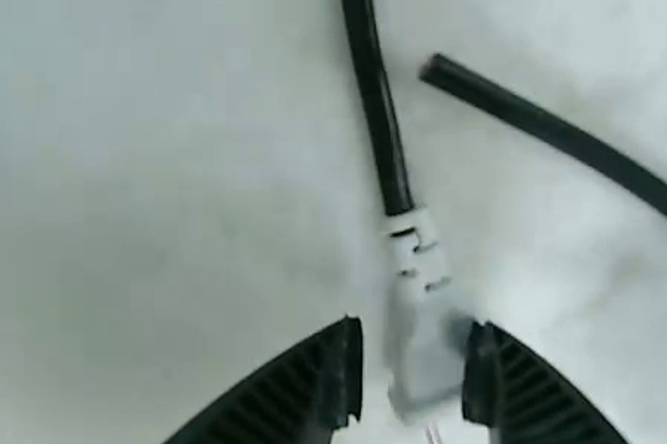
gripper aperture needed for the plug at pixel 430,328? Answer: 0.5 inches
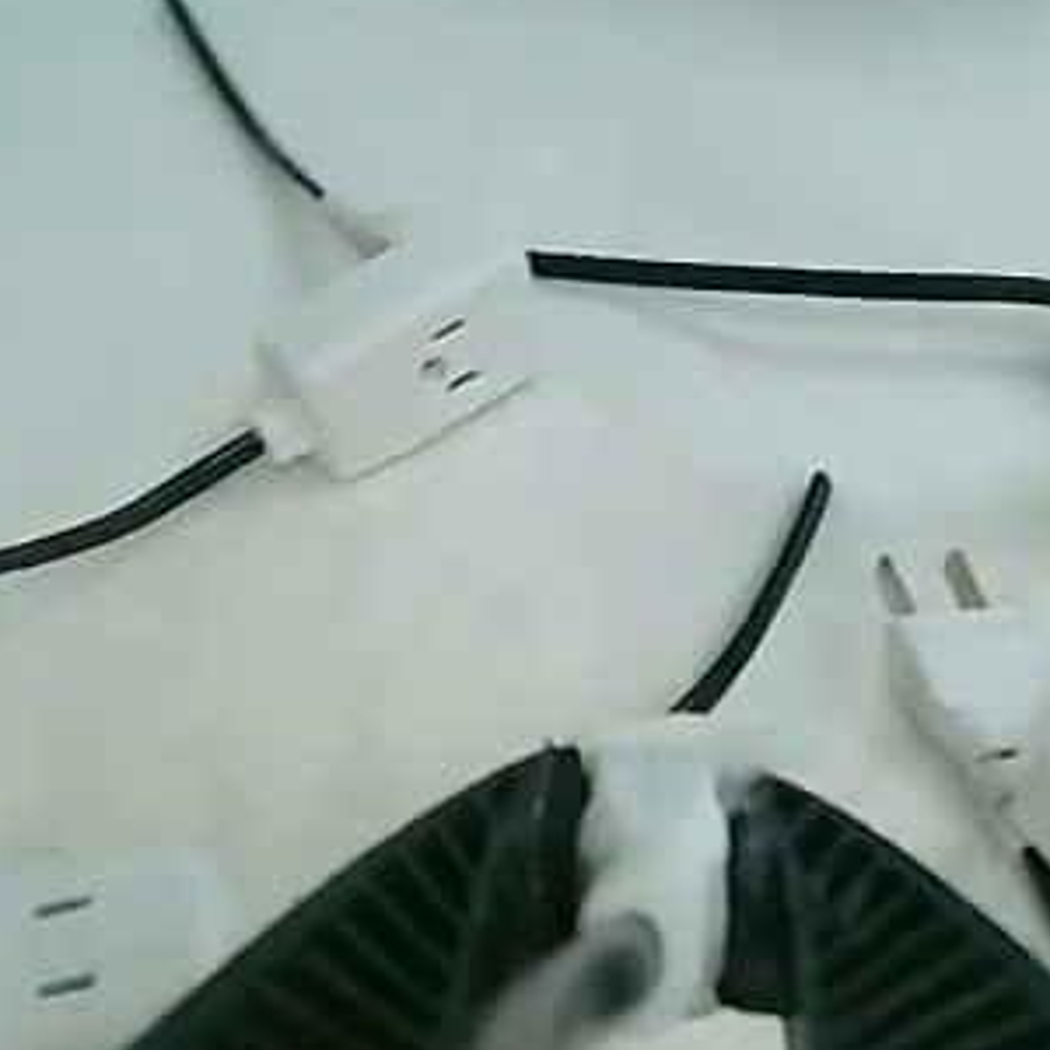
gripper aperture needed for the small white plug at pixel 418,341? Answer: 1.3 inches
